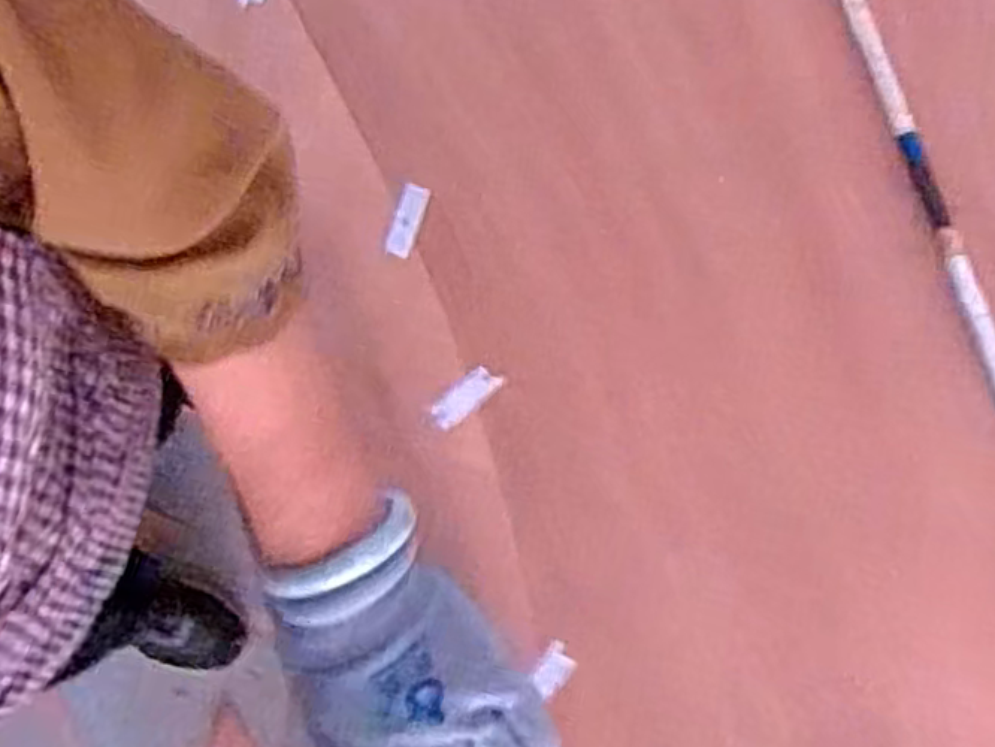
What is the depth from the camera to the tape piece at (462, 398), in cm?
50.6
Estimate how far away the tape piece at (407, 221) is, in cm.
52.8
